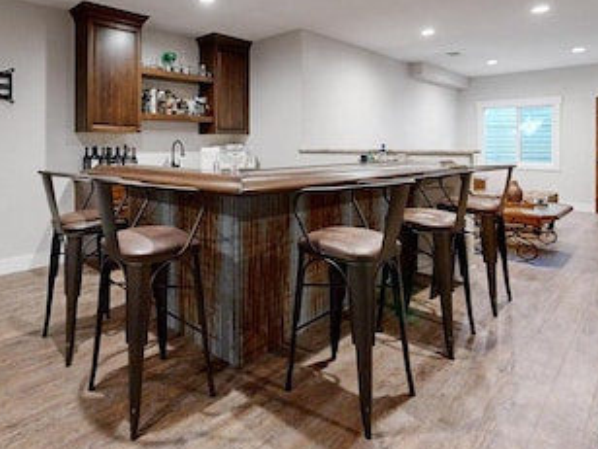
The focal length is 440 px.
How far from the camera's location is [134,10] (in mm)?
4131

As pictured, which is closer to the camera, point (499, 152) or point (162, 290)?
point (162, 290)

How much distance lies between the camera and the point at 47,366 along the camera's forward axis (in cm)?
218

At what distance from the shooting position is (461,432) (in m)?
1.98

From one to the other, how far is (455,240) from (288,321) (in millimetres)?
1314

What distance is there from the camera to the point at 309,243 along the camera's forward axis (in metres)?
2.05

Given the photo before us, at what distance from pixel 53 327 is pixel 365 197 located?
87.0 inches

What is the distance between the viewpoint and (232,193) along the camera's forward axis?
182cm

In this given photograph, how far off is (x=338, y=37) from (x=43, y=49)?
11.9ft

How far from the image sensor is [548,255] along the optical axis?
17.3ft

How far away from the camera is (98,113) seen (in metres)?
4.01

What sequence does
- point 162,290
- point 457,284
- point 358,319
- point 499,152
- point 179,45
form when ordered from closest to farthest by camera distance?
point 358,319 < point 162,290 < point 457,284 < point 179,45 < point 499,152

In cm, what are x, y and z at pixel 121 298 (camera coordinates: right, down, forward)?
(-137, 55, 316)

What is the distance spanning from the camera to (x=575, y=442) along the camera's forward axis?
6.53 ft

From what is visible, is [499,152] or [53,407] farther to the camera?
[499,152]

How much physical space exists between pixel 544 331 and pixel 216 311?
6.78 ft

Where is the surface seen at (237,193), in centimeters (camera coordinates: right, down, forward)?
(-28, -13, 180)

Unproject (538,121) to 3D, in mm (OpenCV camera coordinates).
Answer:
(4283, -1992, 9202)

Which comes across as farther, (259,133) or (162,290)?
(259,133)

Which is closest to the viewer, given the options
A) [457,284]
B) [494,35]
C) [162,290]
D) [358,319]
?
[358,319]

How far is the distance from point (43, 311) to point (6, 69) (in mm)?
2305

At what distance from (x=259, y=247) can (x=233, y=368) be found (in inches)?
25.0

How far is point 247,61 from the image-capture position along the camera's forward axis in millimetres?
5774
